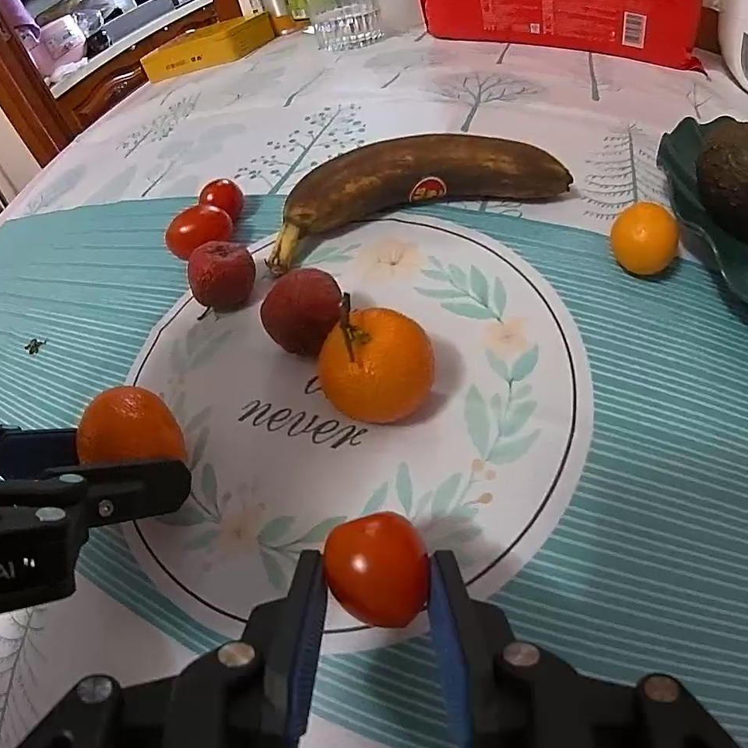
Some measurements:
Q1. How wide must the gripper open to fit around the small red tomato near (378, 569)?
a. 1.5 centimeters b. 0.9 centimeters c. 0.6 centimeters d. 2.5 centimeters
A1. d.

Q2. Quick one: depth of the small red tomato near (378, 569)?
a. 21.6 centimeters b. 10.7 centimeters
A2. b.

